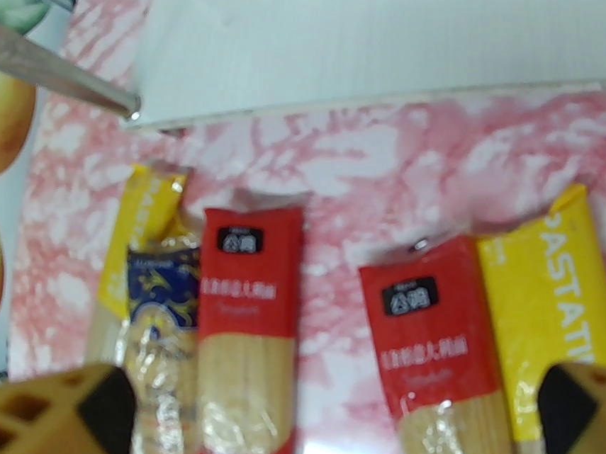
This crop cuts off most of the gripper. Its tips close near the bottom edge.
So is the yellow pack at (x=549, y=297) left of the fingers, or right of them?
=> right
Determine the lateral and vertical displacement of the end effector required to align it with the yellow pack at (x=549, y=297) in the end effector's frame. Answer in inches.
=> right 5.0, down 4.0
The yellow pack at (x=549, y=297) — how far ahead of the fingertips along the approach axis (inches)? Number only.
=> 5.4
